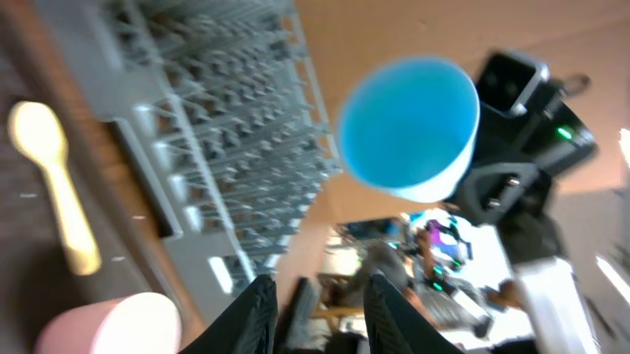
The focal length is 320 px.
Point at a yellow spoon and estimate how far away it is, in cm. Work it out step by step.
Position in the image: (35, 133)
Edges: (22, 102), (98, 269)
Span in the image = √((98 − 22)² + (269 − 102)²) = 183 px
Real span ≈ 16.3 cm
Depth = focal length × real span / span in the image = 320 × 16.3 / 183 = 28.5 cm
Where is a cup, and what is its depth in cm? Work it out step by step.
Position in the image: (409, 113)
Edges: (391, 194), (426, 57)
Span in the image = √((426 − 391)² + (194 − 57)²) = 141 px
Real span ≈ 8.3 cm
Depth = focal length × real span / span in the image = 320 × 8.3 / 141 = 18.8 cm
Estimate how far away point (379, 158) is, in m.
0.209
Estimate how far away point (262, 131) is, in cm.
63.1
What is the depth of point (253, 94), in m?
0.637
